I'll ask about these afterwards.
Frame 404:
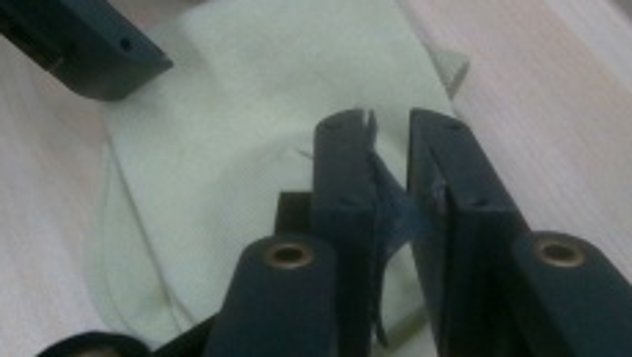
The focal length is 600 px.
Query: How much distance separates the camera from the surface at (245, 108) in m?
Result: 0.155 m
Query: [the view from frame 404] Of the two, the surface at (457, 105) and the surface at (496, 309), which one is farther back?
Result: The surface at (457, 105)
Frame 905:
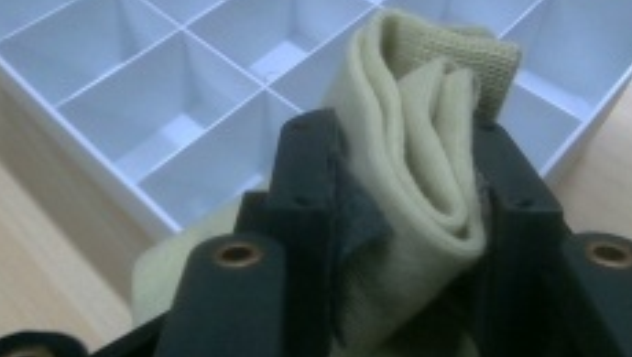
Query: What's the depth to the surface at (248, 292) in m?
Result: 0.064 m
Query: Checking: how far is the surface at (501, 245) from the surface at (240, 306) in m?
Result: 0.034 m
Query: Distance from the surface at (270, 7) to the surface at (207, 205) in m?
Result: 0.124 m
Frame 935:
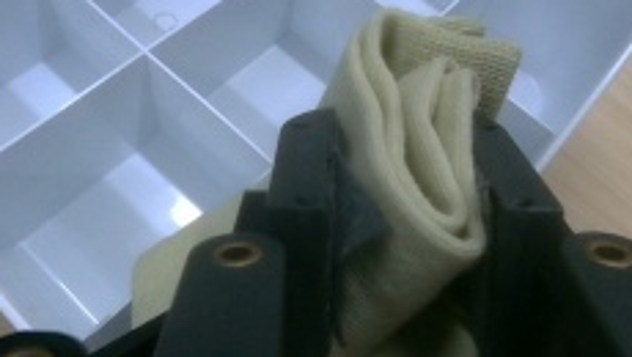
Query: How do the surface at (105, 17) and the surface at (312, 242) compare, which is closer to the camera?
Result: The surface at (312, 242)
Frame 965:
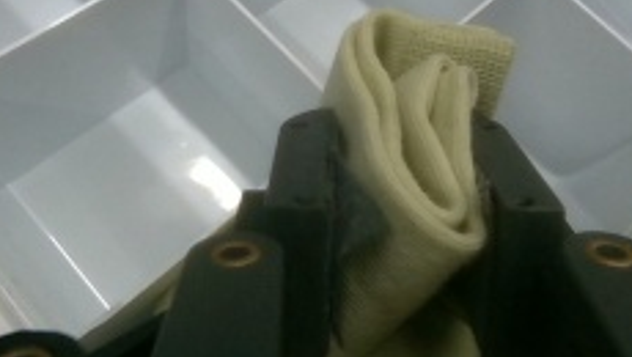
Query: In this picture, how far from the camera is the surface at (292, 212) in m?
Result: 0.074 m
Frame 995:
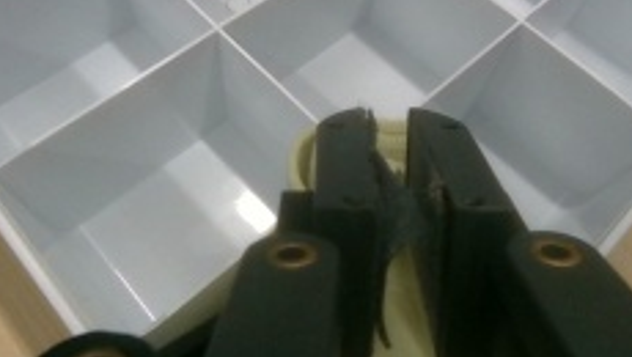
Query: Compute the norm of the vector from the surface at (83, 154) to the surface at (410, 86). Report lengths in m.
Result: 0.130 m
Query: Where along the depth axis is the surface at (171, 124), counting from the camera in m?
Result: 0.205 m
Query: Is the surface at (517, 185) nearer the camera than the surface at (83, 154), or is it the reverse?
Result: The surface at (83, 154)
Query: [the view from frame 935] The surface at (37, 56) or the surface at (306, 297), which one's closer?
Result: The surface at (306, 297)
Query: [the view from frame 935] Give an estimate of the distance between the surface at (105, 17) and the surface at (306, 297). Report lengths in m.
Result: 0.165 m
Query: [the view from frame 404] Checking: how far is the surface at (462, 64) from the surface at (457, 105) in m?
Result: 0.012 m
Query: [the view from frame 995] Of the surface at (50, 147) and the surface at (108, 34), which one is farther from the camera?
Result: The surface at (108, 34)
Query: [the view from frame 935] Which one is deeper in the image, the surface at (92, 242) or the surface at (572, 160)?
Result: The surface at (572, 160)
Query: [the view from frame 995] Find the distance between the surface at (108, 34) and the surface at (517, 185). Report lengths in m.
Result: 0.174 m
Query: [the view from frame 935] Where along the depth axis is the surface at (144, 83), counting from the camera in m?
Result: 0.213 m
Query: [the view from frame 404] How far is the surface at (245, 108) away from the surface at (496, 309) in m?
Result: 0.098 m
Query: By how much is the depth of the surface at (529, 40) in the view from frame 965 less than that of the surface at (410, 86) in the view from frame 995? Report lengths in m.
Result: 0.060 m
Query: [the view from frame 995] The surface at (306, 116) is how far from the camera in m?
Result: 0.173 m
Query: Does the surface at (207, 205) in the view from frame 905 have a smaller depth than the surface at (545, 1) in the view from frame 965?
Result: No
